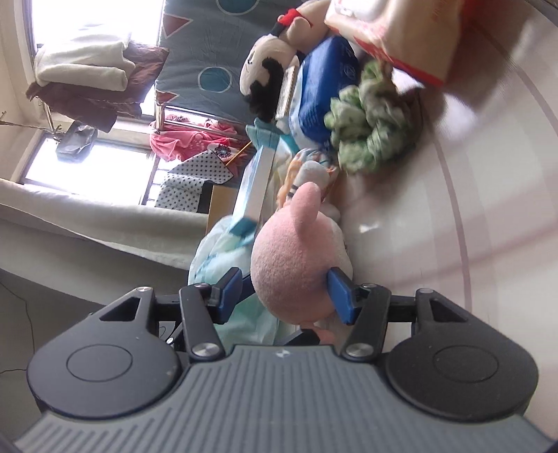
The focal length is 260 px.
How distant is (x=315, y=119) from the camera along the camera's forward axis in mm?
223

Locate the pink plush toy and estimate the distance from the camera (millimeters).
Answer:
(293, 275), 131 millimeters

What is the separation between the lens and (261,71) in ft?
1.05

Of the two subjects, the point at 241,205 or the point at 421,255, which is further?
the point at 241,205

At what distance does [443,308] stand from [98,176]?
2520 mm

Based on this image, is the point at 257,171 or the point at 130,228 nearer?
the point at 257,171

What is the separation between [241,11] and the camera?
3.393 feet

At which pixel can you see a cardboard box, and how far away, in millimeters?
(223, 202), 558 millimeters

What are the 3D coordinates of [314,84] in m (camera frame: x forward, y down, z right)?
(0.224, -0.122, 0.031)

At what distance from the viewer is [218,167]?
4.999 feet

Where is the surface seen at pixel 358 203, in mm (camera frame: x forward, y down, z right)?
(208, -8, 62)

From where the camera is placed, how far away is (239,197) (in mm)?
356

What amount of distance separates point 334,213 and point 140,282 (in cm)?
113.0

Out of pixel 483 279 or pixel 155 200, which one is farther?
pixel 155 200

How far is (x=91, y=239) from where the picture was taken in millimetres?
942

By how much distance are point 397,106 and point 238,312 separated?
0.27 meters

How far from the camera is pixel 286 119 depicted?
29.5 cm

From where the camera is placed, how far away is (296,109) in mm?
246

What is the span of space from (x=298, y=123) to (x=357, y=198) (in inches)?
3.68
